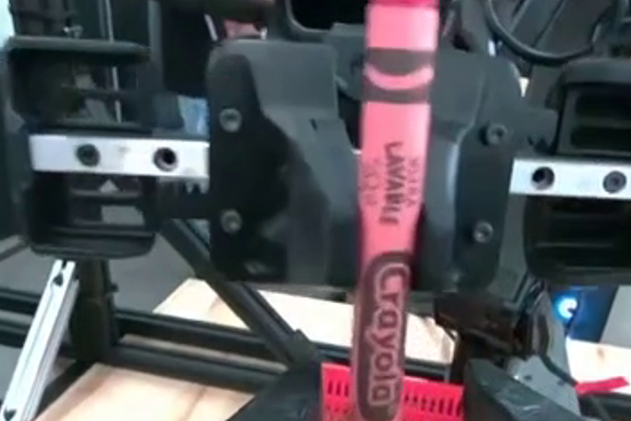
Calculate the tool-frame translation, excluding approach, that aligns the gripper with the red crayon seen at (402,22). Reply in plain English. 0.4 cm left and 6.1 cm up in the end effector's frame.
